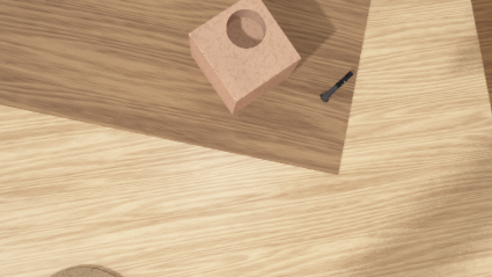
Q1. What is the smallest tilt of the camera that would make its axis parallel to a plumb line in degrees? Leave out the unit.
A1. 8

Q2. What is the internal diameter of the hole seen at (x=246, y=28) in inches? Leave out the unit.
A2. 1.2

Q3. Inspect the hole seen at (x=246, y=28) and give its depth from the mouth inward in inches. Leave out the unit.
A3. 0.7

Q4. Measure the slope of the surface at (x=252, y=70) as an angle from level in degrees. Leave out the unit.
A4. 0

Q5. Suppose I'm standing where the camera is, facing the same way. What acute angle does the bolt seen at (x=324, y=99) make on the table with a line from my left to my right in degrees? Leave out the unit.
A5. 43

